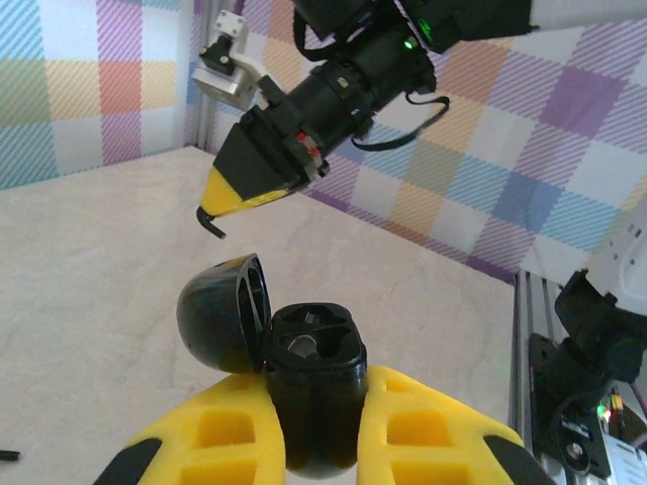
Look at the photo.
What's the depth of the point at (321, 131) in this frame? Answer in a sentence.

The camera is separated from the point at (321, 131) by 293mm.

Who's closer to the camera, the point at (334, 399) or the point at (94, 152)? Answer in a sentence.

Of the point at (334, 399) and the point at (94, 152), the camera is closer to the point at (334, 399).

Does the point at (445, 134) or the point at (227, 330) sit farther from the camera? Answer in a sentence.

Of the point at (445, 134) and the point at (227, 330), the one farther from the camera is the point at (445, 134).

depth from camera for the point at (235, 101)
Answer in a sentence.

The z-distance from the camera to the point at (235, 101) is 327mm.

Tell me the distance between the camera and the point at (77, 312). Answer in a sentence.

Relative to the camera, the point at (77, 312) sits at a depth of 398mm.

